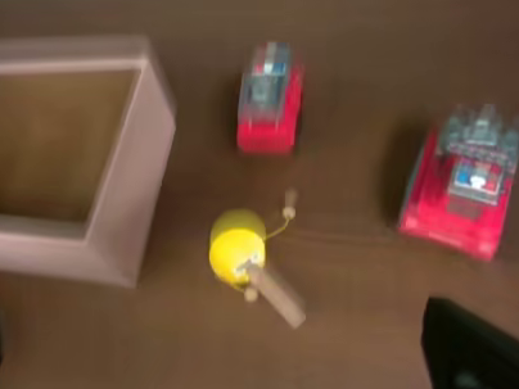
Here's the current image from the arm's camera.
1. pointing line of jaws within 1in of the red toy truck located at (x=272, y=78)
no
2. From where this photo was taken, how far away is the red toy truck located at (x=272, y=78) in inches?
15
